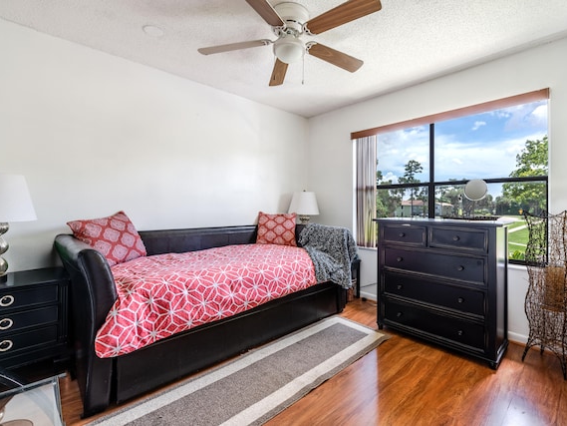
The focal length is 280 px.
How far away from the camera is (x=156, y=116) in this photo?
9.52 feet

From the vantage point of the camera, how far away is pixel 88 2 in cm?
191

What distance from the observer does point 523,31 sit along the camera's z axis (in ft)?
6.78

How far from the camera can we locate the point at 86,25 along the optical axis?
85.5 inches

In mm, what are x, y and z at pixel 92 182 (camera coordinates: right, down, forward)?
(-1670, -270, 2539)

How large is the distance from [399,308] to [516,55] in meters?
2.42

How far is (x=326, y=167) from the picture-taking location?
13.4 feet

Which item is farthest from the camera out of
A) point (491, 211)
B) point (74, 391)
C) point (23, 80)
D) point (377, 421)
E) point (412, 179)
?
point (412, 179)

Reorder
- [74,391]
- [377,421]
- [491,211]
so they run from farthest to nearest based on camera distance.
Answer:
1. [491,211]
2. [74,391]
3. [377,421]

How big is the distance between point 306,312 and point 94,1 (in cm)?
285

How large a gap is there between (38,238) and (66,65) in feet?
4.69

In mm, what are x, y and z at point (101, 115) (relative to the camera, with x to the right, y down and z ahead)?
(-1616, -868, 2576)

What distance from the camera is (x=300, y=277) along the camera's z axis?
99.6 inches

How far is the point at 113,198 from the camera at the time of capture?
265 centimetres

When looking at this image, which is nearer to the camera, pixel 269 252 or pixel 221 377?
pixel 221 377

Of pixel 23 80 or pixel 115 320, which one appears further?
pixel 23 80

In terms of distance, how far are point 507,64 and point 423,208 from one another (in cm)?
150

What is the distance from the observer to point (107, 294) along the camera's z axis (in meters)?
1.54

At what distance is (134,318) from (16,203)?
1.10 meters

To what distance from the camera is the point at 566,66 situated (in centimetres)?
213

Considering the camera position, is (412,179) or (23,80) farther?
(412,179)

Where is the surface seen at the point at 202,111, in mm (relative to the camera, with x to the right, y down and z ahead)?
(-905, -1146, 3229)

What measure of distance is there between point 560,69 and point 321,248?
252cm
